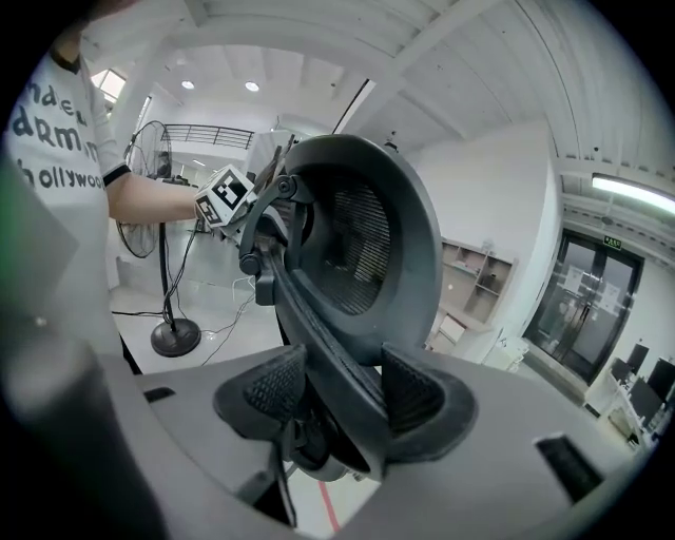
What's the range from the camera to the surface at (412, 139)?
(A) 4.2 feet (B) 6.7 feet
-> B
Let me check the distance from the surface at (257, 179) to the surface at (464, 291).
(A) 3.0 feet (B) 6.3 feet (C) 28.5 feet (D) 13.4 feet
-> D
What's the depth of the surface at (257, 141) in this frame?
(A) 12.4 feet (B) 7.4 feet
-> B
